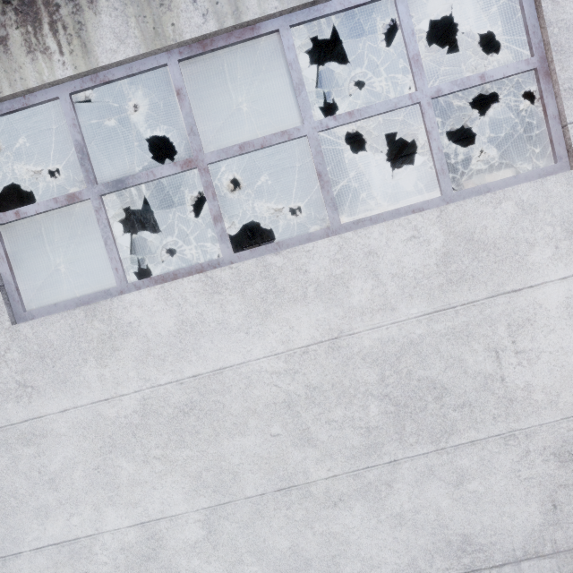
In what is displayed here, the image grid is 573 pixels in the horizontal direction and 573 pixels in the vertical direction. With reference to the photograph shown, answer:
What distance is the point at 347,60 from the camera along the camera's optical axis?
5.07 metres

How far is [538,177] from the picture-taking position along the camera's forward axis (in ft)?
8.89

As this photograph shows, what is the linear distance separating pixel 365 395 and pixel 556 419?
186 cm

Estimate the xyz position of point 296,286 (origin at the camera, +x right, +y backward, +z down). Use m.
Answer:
(0.10, -2.76, 0.00)

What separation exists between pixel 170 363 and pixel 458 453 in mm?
2976

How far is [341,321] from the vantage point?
2770 mm

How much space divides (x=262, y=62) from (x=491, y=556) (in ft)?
23.4

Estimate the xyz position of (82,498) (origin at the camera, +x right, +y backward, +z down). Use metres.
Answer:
(-2.08, -2.93, 2.17)

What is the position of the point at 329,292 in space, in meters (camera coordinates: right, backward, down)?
(0.41, -2.76, 0.06)

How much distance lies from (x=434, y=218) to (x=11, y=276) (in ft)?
13.8

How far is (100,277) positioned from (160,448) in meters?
4.65

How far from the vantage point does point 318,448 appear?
9.35 feet

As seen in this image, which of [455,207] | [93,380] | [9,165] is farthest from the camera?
[9,165]

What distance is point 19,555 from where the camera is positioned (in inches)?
117

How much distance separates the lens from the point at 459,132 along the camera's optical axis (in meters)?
12.7

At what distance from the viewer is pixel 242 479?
288 centimetres

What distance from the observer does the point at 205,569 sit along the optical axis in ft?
9.68

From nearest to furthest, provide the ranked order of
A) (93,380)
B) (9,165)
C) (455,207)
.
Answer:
(455,207) < (93,380) < (9,165)

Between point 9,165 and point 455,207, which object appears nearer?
point 455,207

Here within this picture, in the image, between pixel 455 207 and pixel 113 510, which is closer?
pixel 455 207

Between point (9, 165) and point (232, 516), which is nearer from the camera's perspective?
point (232, 516)

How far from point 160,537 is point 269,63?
6.81 metres

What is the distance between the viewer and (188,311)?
2.79 m
